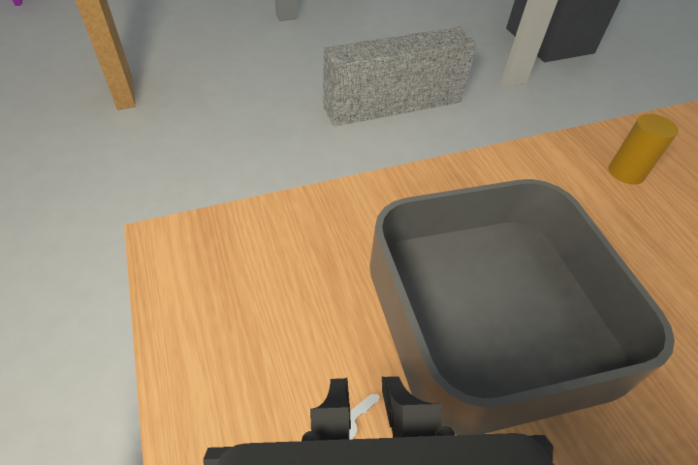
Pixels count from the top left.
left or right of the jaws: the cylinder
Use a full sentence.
To bring the tool in line with the cylinder, nudge it right.
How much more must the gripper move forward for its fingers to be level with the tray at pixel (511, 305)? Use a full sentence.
The approach-axis offset between the TCP and the tray is 0.153m.
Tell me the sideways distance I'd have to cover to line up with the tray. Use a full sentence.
Measured left/right from the fingertips, the tray sits 0.112m right.
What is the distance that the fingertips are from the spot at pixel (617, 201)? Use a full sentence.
Distance from the claw tips to the spot at pixel (617, 201) is estimated at 0.328m.
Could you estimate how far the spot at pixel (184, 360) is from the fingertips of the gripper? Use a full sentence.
The spot at pixel (184, 360) sits 0.167m from the gripper's fingertips.
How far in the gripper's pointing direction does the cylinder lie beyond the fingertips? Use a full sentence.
Counting only the direction the gripper points, the cylinder is ahead of the jaw tips by 0.229m.
